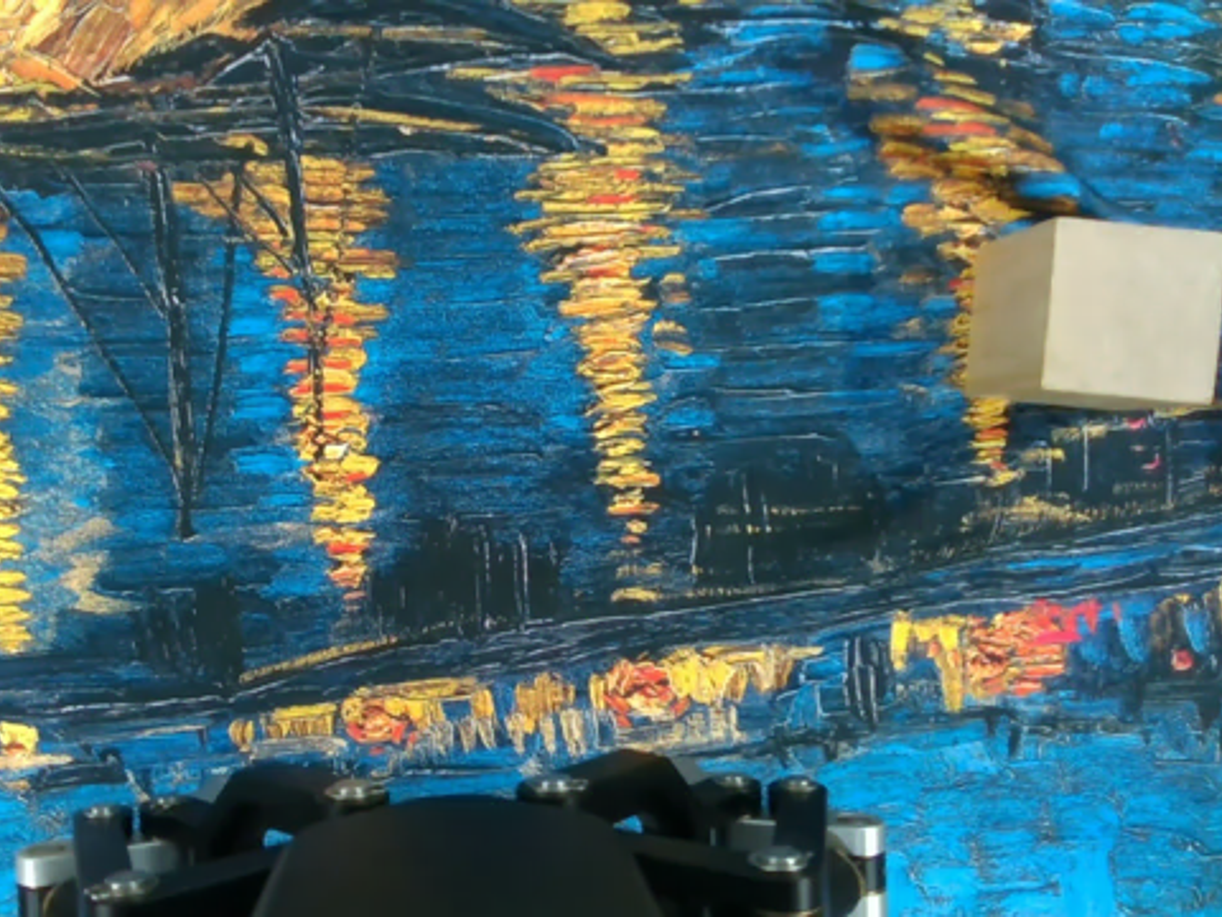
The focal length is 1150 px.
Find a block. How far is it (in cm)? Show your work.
Pixel: (1098, 306)
Edges: (1088, 405), (1105, 223)
Size in the image = sqrt((1105 - 1088)**2 + (405 - 223)**2) = 183 px
Real size ~ 6.2 cm
Distance from the camera = focal length * real size / size in the image = 1150 * 6.2 / 183 = 39.0 cm
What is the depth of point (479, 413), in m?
0.449
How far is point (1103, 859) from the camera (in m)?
0.456
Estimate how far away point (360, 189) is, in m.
0.447
